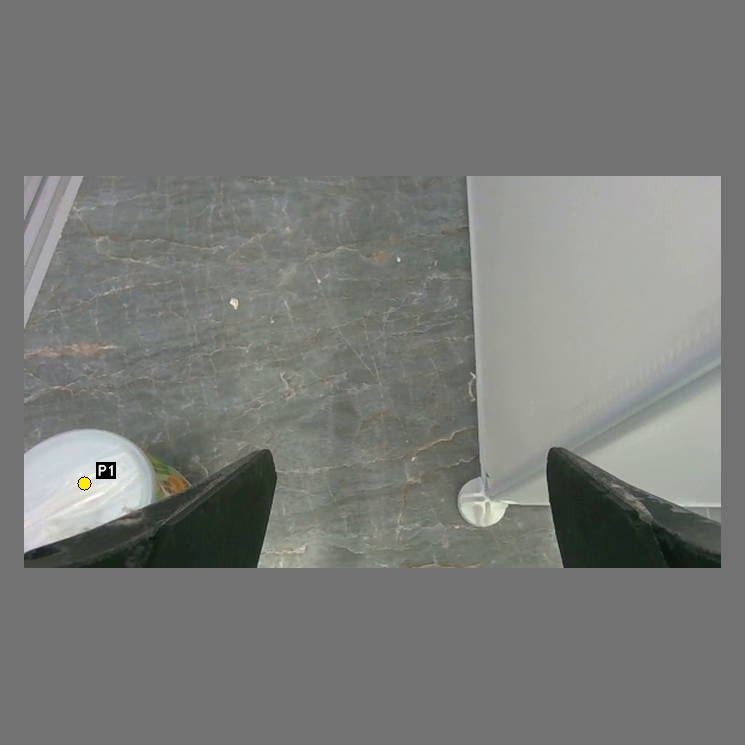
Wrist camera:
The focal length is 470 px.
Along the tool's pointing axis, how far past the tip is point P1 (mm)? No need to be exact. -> Only counting the approach direction, point P1 is forward of the fingertip plane by 40 millimeters.
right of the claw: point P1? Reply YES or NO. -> NO
